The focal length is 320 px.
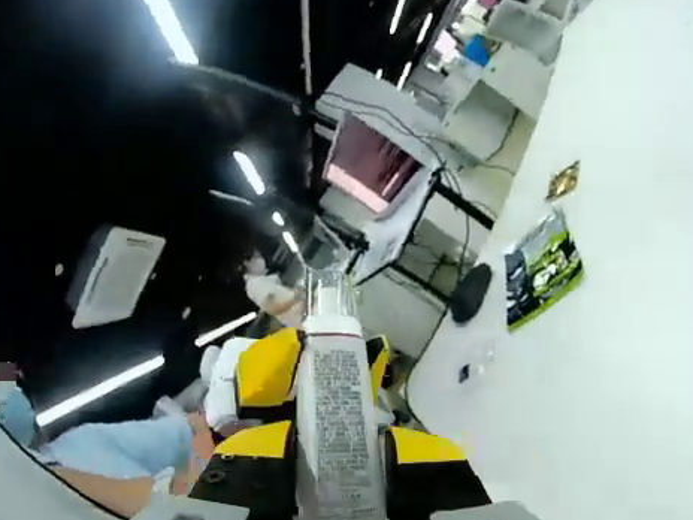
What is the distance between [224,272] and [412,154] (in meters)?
4.369

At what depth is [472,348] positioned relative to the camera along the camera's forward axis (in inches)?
14.58

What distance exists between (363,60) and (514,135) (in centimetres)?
317.6

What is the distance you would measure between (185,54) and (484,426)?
2383 mm

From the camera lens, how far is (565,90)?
476mm

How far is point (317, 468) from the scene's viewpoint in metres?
0.080

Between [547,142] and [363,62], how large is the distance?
211.04 inches

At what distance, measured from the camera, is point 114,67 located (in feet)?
4.286

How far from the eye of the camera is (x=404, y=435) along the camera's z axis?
0.094 metres

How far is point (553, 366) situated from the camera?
0.221 m

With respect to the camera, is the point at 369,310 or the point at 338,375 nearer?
the point at 338,375

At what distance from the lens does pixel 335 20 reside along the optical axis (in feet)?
10.965

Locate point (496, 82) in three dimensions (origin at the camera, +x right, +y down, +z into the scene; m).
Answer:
(1.303, -1.566, 2.218)

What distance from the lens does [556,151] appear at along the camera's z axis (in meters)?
0.422

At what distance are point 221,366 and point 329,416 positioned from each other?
0.149 m

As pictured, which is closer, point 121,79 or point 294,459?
point 294,459

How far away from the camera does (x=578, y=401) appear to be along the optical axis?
0.172 m

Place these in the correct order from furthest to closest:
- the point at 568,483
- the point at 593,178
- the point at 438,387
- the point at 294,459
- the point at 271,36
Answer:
the point at 271,36, the point at 438,387, the point at 593,178, the point at 568,483, the point at 294,459

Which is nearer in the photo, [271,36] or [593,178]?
[593,178]

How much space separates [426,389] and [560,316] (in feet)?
0.752

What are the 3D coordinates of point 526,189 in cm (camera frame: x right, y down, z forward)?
(31.0, -12.7, 47.3)

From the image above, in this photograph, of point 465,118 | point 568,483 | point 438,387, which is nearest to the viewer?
point 568,483

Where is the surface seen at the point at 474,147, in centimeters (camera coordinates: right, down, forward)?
(142.8, -128.3, 319.0)
